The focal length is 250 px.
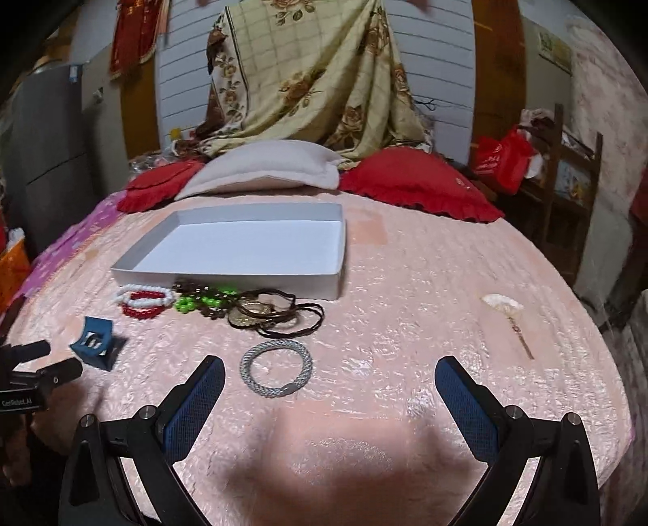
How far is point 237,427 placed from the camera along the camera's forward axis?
0.153 metres

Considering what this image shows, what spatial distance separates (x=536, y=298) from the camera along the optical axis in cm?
25.9

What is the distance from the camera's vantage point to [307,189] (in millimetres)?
554

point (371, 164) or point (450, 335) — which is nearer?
point (450, 335)

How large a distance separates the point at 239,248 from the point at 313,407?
262 millimetres

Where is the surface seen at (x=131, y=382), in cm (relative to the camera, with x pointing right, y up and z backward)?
(-18.3, -9.0, -16.9)

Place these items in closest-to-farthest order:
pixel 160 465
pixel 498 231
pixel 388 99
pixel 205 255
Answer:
1. pixel 160 465
2. pixel 205 255
3. pixel 498 231
4. pixel 388 99

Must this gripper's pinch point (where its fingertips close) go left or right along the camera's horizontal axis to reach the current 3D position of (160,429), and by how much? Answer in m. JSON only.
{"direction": "left", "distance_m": 0.051}

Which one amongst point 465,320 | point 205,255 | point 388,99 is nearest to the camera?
point 465,320

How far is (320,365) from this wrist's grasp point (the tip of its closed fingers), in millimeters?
76

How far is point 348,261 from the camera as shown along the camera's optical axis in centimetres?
32.2

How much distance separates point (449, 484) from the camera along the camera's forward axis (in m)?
0.113

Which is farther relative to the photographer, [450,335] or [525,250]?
[525,250]

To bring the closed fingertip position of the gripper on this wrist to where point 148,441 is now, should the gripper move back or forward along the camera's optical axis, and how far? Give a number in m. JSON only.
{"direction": "back", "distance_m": 0.082}

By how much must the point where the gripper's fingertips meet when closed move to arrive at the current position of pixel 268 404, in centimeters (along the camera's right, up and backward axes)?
(-4.5, -5.2, -4.1)

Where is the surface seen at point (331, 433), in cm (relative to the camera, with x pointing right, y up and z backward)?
(0.4, -10.2, -15.3)

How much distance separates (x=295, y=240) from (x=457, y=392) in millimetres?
320

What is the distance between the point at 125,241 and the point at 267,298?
0.391m

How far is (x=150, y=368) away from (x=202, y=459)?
107 millimetres

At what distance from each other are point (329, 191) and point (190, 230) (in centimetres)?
30.5

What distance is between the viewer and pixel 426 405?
16.6 centimetres

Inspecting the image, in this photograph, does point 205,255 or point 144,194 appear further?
point 144,194

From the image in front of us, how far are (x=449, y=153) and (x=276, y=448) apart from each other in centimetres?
141.0

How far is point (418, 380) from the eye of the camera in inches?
7.26

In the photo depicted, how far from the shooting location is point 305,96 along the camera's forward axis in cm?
84.3

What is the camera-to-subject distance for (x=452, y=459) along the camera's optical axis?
0.128 metres

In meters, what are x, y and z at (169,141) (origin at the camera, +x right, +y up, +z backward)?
(-0.929, 0.864, -1.075)
